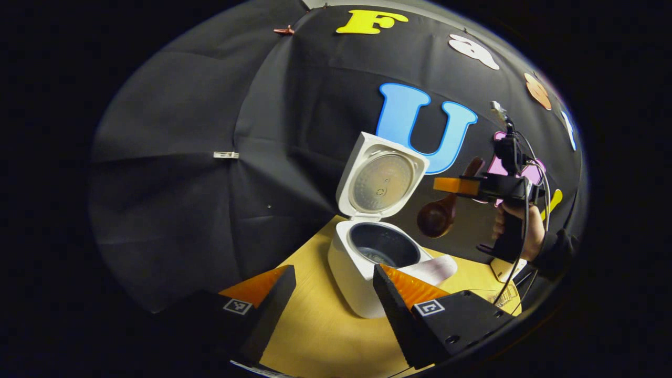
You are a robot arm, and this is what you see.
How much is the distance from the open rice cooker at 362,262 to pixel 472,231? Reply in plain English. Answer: About 57.5 cm apart.
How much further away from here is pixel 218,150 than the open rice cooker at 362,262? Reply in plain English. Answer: That's about 13.5 cm.
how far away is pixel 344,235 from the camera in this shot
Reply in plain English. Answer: 39.3 cm or so.
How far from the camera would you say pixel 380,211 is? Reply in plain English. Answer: I'd estimate 50.3 cm.
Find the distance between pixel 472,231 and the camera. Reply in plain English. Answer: Estimated at 53.0 cm.
